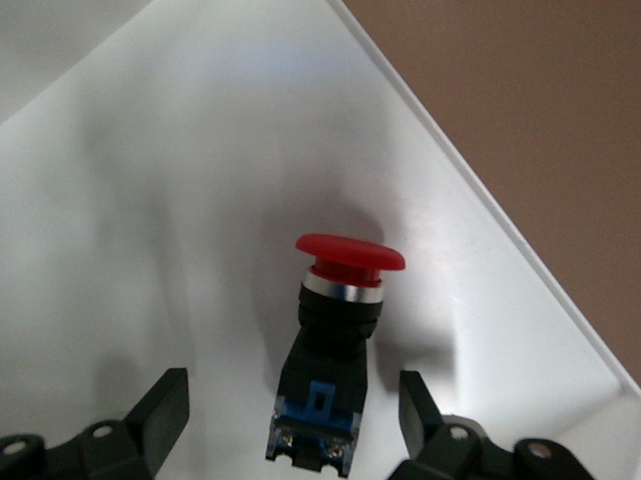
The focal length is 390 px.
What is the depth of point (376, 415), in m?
0.159
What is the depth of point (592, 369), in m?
0.152
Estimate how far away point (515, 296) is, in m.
0.153
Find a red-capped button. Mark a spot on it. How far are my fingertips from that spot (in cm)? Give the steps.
Where the fingertips would meet: pixel (297, 382), depth ≈ 16.4 cm
Red-capped button: pixel (348, 260), depth ≈ 12.3 cm
Forward = object depth - fingertip depth = 12.3 - 16.4 = -4.1 cm
Right of the fingertips ≈ 1.9 cm
Down from the fingertips ≈ -5.4 cm
Straight-line distance = √(forward² + right² + down²) = √((-4.1)² + 1.9² + (-5.4)²) = 7.0 cm
